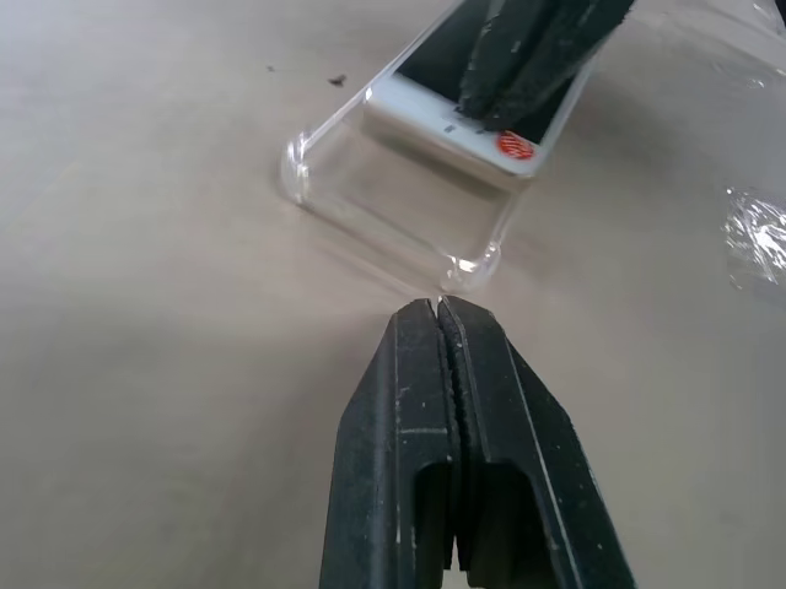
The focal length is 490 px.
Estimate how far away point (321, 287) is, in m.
0.111
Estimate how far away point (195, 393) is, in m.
0.090
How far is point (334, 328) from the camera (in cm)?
10.6
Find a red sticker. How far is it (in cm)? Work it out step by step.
Position in the image: (517, 147)
Edge pixels: (498, 137), (532, 156)
Span in pixels = sqrt((532 - 498)^2 + (156 - 137)^2) = 39 px
Real span ≈ 1.1 cm
Depth = focal length * real span / span in pixels = 490 * 1.1 / 39 = 13.8 cm
